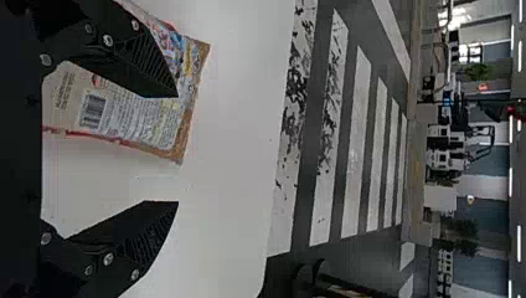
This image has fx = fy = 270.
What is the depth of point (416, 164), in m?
6.477
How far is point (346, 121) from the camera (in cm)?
294.8
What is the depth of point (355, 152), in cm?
322.2
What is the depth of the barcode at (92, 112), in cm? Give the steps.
Physical size ≈ 3.0 cm
Edges: (88, 127), (97, 97)
Apparent size = √((97 − 88)² + (127 − 97)²) = 31 px
Distance = focal length × physical size / apparent size = 270 × 3.0 / 31 = 26.1 cm
